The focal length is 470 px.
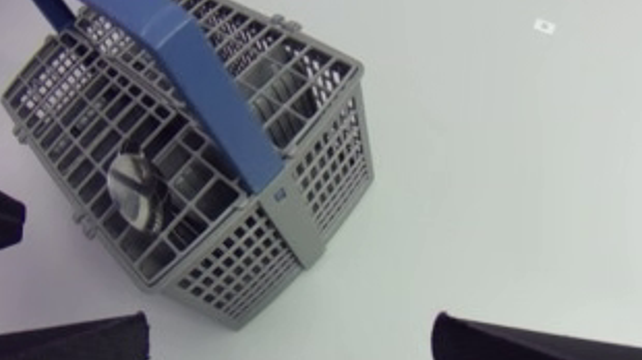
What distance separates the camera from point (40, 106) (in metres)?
0.263

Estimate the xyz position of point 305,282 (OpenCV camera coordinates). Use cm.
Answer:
(-1.0, 6.7, 30.4)

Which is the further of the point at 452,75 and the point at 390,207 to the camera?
the point at 452,75

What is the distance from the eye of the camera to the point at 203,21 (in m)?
0.264

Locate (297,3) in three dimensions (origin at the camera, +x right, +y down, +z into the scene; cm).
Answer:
(-2.2, -17.2, 43.5)

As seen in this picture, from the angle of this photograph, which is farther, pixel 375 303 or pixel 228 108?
pixel 375 303

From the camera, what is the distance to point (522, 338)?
8.0cm

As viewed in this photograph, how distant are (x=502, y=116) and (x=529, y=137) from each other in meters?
0.026

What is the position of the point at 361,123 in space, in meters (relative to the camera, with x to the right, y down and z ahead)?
(0.022, -0.032, 0.260)

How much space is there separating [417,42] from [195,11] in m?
0.194

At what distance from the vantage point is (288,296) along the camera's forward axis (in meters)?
0.302

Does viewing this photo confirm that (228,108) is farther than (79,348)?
Yes

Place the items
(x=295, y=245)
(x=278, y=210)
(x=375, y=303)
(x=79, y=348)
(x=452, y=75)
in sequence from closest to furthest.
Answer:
1. (x=79, y=348)
2. (x=278, y=210)
3. (x=295, y=245)
4. (x=375, y=303)
5. (x=452, y=75)

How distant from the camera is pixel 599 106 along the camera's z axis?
0.325 metres

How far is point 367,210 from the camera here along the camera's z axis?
320 millimetres

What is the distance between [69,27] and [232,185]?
20.1 centimetres

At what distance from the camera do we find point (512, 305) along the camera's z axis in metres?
0.271

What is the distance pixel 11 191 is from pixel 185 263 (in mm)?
325

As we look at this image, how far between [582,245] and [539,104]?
0.116 meters

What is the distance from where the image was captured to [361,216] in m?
0.319

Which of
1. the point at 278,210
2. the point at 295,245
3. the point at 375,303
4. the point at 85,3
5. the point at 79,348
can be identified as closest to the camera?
the point at 79,348

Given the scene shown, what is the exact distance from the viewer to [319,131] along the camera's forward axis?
8.42 inches

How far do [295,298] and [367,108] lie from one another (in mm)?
155
